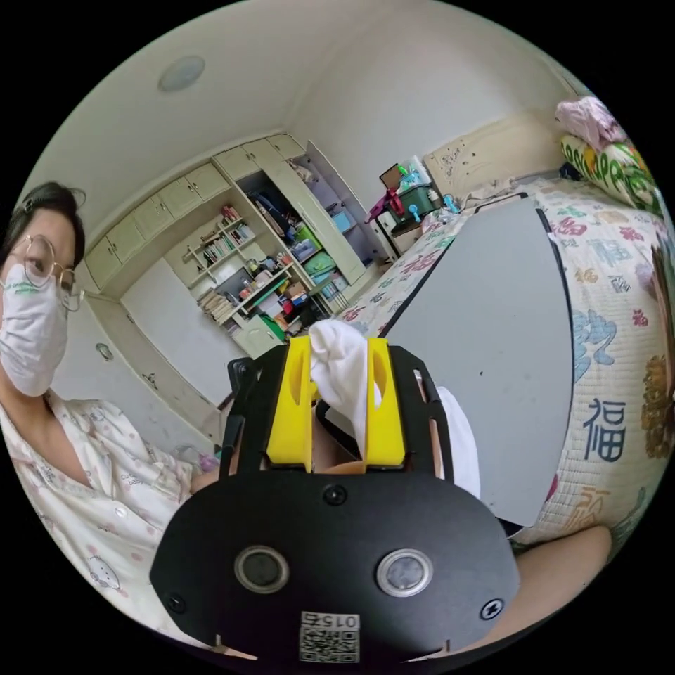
Pixel x=463, y=266 is how far from the camera (centimeters)?
=> ~58 cm
Pixel x=465, y=216 is how far from the camera (centimeters)?
=> ~114 cm
Pixel x=267, y=333 is how far from the camera (centimeters)?
=> ~267 cm
